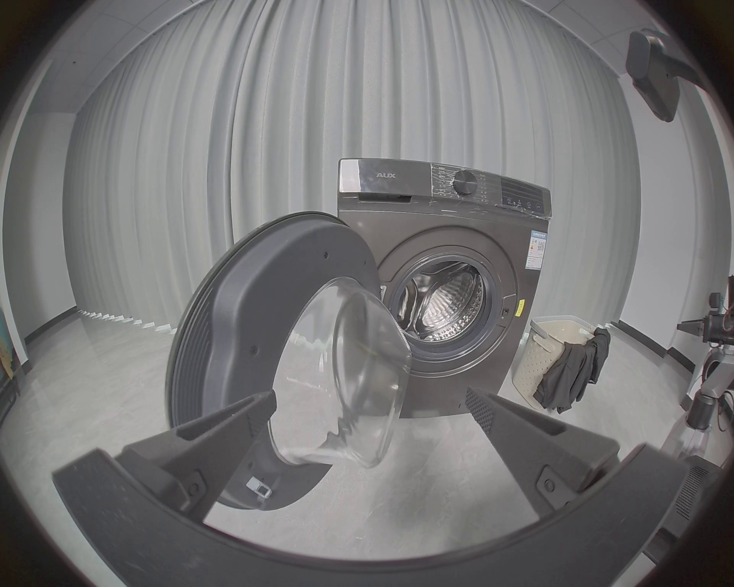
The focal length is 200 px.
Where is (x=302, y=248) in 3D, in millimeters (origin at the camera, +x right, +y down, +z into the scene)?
(-62, -44, 184)

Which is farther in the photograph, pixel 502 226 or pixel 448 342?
pixel 448 342

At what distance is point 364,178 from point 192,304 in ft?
1.370

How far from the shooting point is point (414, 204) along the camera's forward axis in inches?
16.90

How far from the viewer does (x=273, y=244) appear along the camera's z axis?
0.160m

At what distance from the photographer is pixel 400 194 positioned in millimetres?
418

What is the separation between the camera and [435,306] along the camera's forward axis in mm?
837

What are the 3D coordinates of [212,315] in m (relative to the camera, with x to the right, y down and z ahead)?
(-0.115, 0.017, 0.126)

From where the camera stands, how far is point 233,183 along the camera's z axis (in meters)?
0.814

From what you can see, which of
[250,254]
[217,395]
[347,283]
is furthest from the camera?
[347,283]

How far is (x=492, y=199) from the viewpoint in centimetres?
40.9

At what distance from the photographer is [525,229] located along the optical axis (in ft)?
1.421

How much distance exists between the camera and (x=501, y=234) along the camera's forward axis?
44.3 cm

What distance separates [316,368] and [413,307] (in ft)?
2.276

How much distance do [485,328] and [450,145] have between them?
90.9 cm

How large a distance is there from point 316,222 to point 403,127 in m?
1.000

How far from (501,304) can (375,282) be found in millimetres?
397

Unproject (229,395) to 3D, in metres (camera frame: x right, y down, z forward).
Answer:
(-0.102, 0.076, 0.120)

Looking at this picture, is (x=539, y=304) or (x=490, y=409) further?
(x=539, y=304)

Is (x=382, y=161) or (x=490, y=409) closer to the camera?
(x=490, y=409)

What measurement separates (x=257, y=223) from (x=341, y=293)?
0.930 meters

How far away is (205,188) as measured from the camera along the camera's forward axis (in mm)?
810

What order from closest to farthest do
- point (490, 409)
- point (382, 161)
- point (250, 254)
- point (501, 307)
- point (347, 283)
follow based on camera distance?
point (490, 409)
point (250, 254)
point (347, 283)
point (382, 161)
point (501, 307)
